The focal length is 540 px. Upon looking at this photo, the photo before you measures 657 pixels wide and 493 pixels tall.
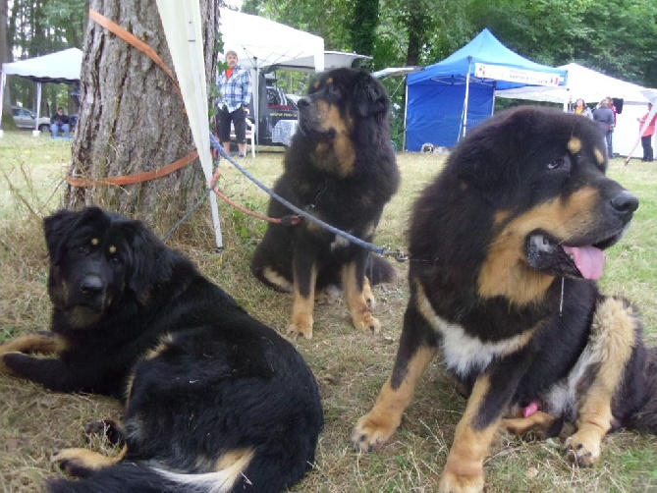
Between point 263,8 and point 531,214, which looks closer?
point 531,214

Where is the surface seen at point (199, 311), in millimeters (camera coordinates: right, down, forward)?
(-733, 372, 3097)

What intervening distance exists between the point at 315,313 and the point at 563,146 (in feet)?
9.52

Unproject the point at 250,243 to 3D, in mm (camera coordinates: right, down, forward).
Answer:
(-787, -35, 5515)

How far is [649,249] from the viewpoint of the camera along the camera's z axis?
6.82 metres

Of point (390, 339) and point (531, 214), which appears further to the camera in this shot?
point (390, 339)

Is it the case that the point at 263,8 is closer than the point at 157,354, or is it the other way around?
the point at 157,354

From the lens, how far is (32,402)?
289 centimetres

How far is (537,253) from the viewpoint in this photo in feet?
7.53

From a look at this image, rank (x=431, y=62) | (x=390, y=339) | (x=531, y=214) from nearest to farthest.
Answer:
(x=531, y=214) → (x=390, y=339) → (x=431, y=62)

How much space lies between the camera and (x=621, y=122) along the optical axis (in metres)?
26.8

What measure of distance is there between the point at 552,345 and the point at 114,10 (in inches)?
154

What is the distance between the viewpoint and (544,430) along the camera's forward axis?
295 cm

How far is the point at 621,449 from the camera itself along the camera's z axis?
2872 millimetres

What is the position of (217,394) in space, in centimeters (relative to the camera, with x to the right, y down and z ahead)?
(-50, 67, 247)

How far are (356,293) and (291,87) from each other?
1483 inches

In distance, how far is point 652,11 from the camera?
33.7m

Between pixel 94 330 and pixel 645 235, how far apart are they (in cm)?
729

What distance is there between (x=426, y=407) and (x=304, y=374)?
98cm

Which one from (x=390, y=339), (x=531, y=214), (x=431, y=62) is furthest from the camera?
(x=431, y=62)

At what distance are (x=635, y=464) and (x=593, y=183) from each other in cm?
151

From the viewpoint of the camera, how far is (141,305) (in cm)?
310

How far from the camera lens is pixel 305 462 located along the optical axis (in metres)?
2.43
